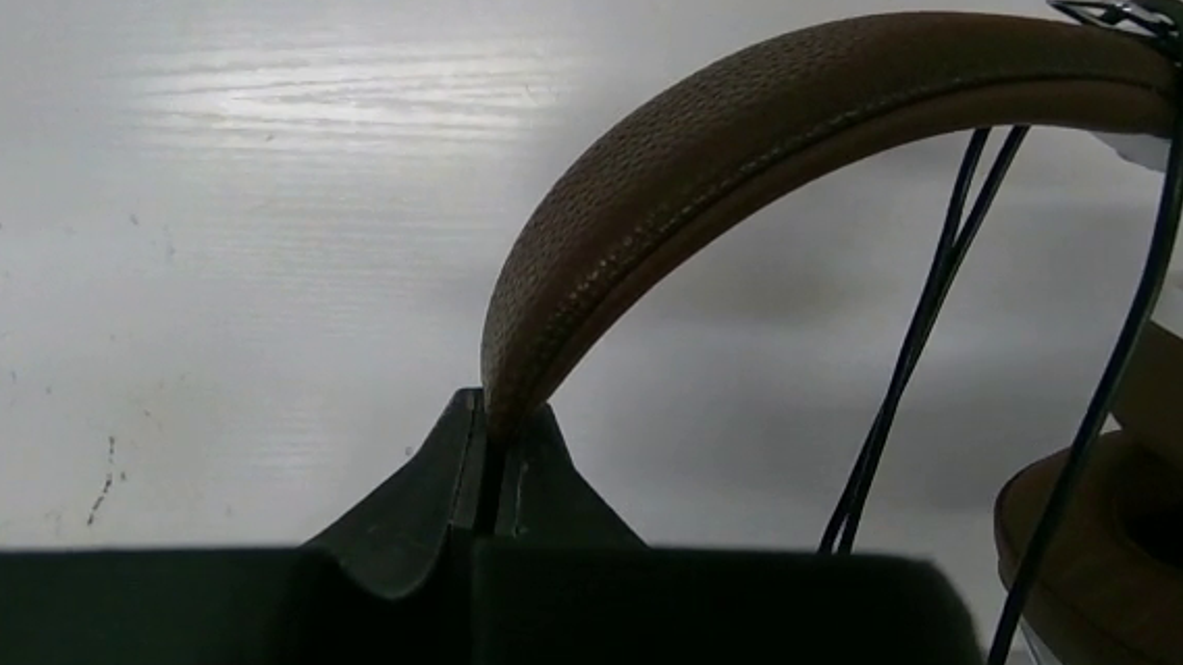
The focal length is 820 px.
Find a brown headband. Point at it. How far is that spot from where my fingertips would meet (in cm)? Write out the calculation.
Where the fingertips would meet: pixel (505, 412), depth ≈ 14.9 cm
Brown headband: pixel (803, 104), depth ≈ 10.2 cm
Ahead = object depth - fingertip depth = 10.2 - 14.9 = -4.7 cm
Right of the fingertips ≈ 3.9 cm
Down from the fingertips ≈ -4.4 cm
Straight-line distance = sqrt(ahead^2 + right^2 + down^2) = sqrt((-4.7)^2 + 3.9^2 + (-4.4)^2) = 7.5 cm
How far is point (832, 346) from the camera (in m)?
0.30
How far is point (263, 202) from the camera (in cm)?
29.0
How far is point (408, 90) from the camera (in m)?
0.28
